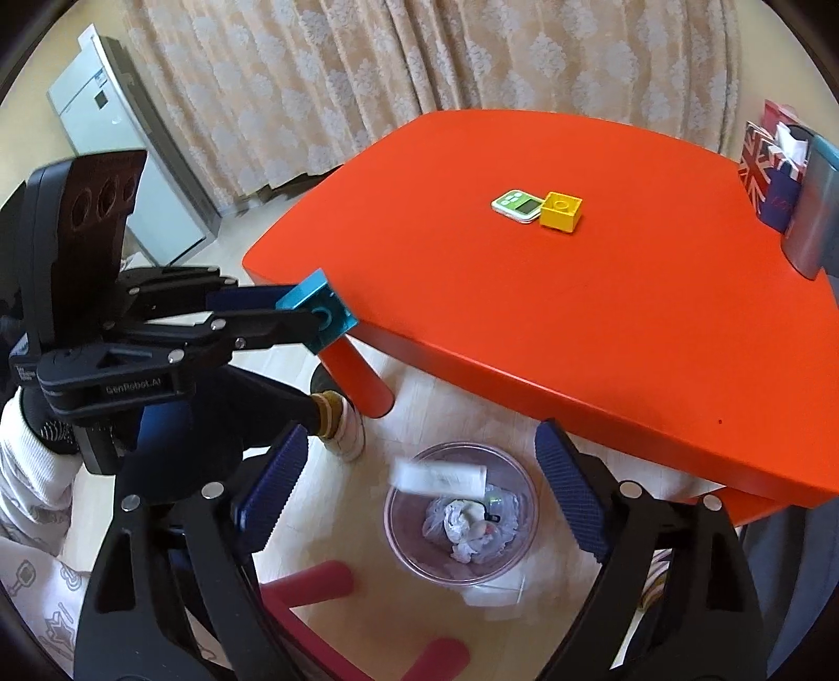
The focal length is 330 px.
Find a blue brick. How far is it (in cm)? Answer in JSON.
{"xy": [319, 310], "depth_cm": 17.4}
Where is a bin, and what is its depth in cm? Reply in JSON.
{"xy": [413, 556], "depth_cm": 41.6}
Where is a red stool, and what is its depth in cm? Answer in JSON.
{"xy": [320, 582], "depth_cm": 48.8}
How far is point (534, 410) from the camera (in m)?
0.217
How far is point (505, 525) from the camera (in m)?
0.512
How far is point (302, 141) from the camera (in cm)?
130.8
